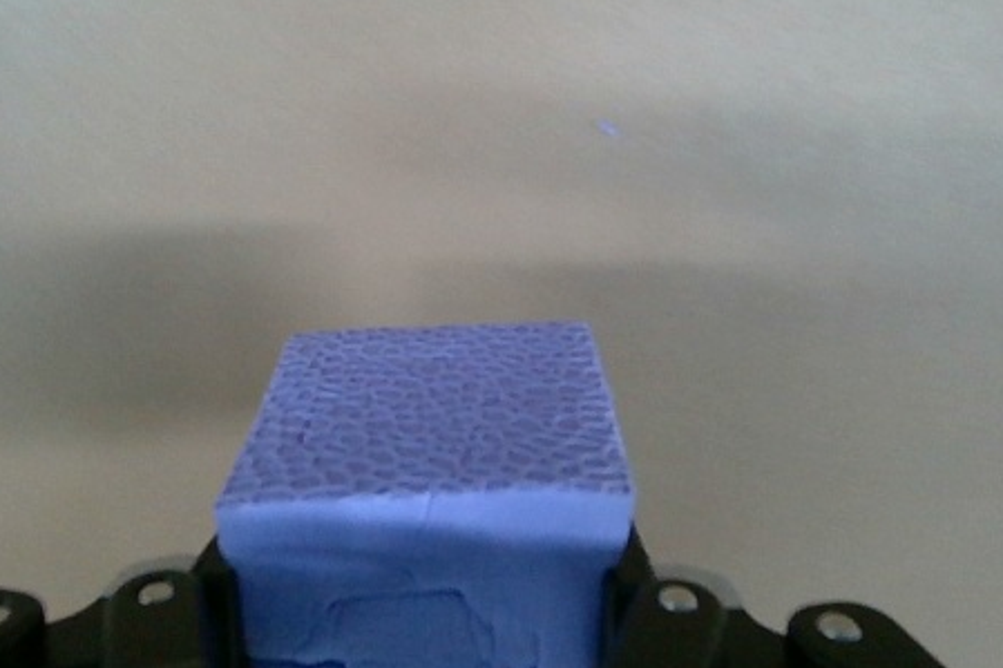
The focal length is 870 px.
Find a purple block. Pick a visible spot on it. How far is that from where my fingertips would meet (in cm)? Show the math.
Where the fingertips would meet: pixel (437, 544), depth ≈ 16.4 cm
Purple block: pixel (427, 499), depth ≈ 11.9 cm
Forward = object depth − fingertip depth = 11.9 − 16.4 = -4.5 cm
Right of the fingertips ≈ 0.2 cm
Down from the fingertips ≈ -2.3 cm
Total distance = √(forward² + right² + down²) = √((-4.5)² + 0.2² + (-2.3)²) = 5.1 cm
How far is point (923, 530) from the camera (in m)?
0.351
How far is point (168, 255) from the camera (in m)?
0.276
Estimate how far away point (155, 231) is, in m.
0.273
